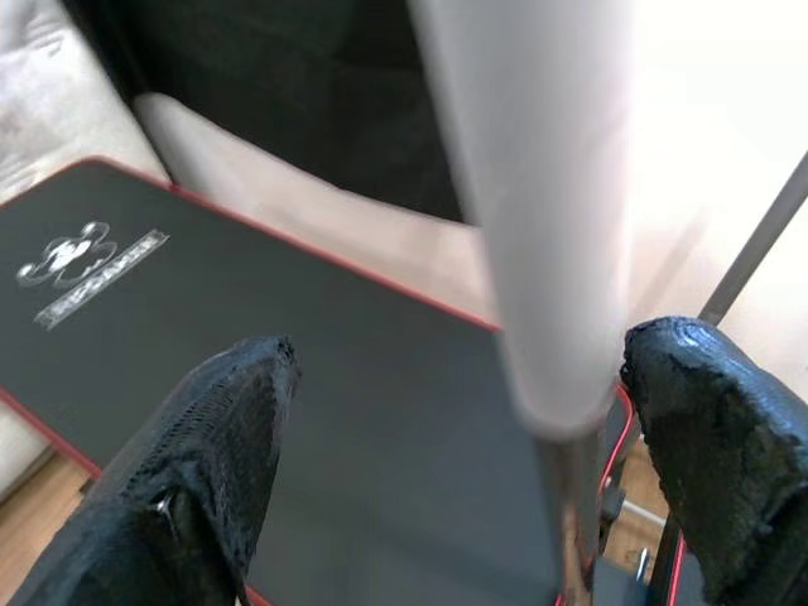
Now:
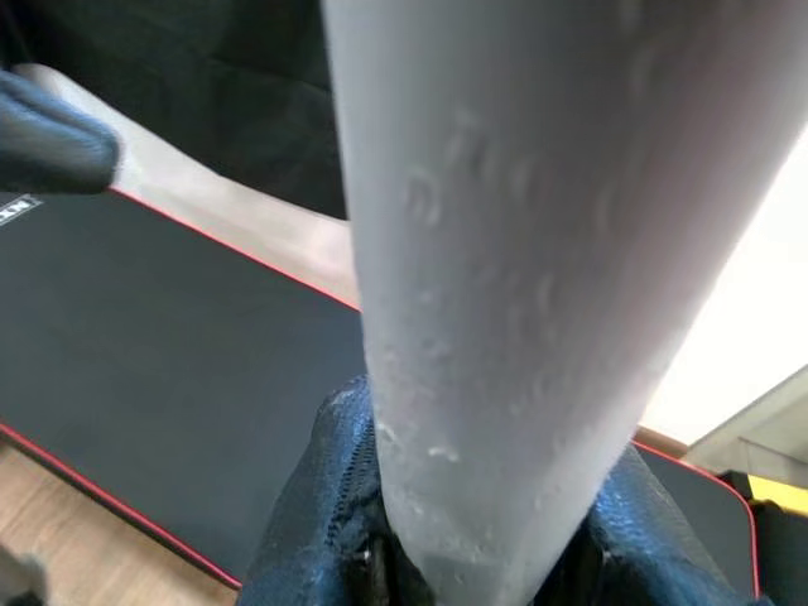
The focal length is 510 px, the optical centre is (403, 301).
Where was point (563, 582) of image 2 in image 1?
on the gripper
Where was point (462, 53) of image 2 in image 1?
out of view
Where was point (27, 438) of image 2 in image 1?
hidden
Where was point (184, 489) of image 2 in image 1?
out of view
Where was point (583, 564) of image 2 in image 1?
on the gripper
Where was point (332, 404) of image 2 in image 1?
on the gripper
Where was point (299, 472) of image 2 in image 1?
on the gripper
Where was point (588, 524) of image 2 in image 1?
on the gripper
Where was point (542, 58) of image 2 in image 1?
out of view
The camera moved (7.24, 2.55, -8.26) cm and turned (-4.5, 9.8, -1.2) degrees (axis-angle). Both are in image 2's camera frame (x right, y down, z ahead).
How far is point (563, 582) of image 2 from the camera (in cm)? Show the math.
In image 1: it moves with the camera, so can't triangulate
Depth by eye ≈ 6.6 cm
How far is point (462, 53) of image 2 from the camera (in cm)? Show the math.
In image 1: out of view, so can't triangulate
Depth by eye ≈ 4.1 cm
